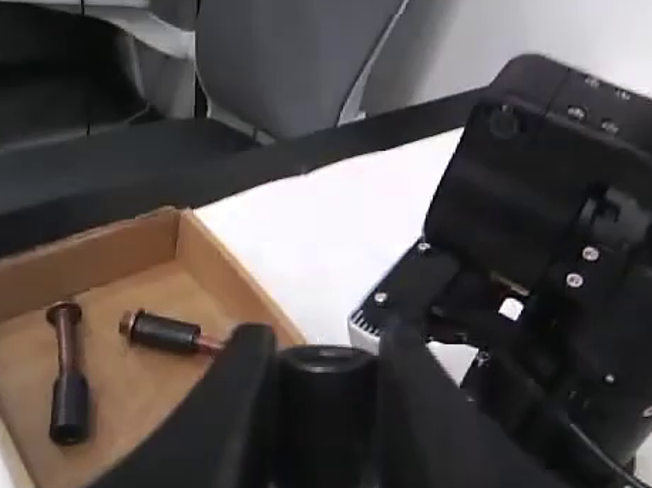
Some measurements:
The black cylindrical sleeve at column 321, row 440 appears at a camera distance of 0.110 meters.
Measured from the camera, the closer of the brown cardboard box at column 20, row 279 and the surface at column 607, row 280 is the surface at column 607, row 280.
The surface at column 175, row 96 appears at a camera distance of 1.737 meters.
